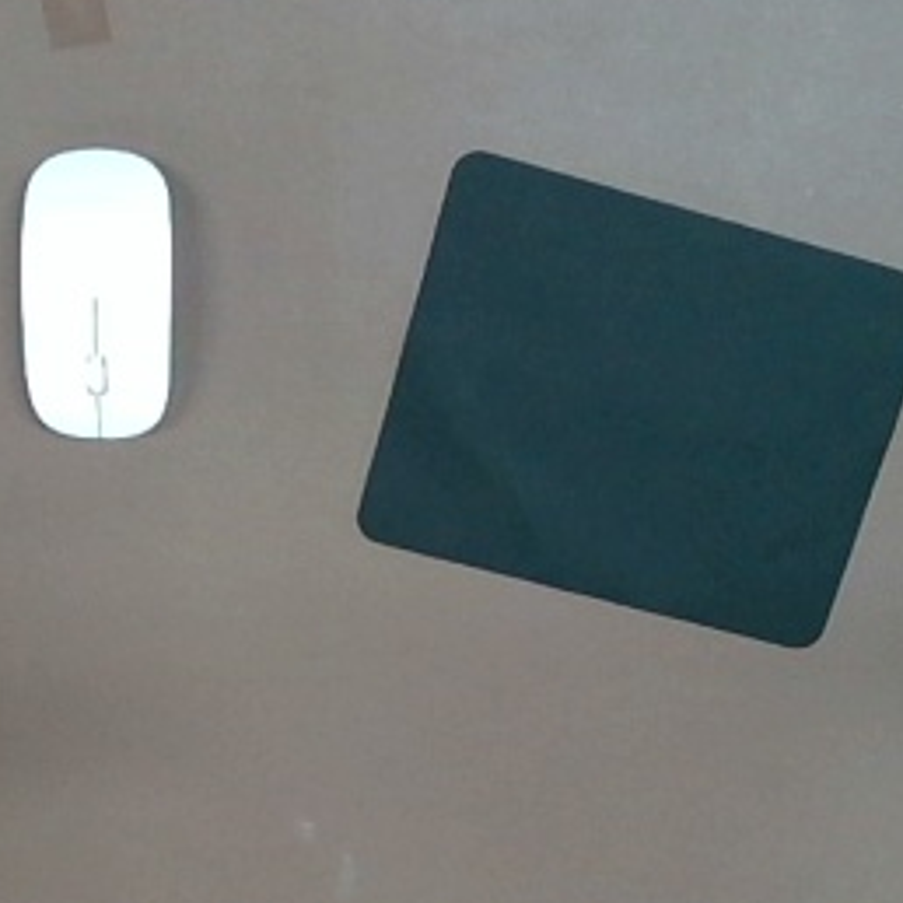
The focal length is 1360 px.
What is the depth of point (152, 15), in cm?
52.9
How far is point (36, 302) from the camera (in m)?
0.526
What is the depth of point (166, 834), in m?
0.591
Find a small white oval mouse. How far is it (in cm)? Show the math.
Pixel: (99, 208)
Edges: (96, 148), (96, 439)
Apparent size = 439 − 148 = 291 px
Physical size ≈ 11.4 cm
Distance from the camera = focal length × physical size / apparent size = 1360 × 11.4 / 291 = 53.3 cm
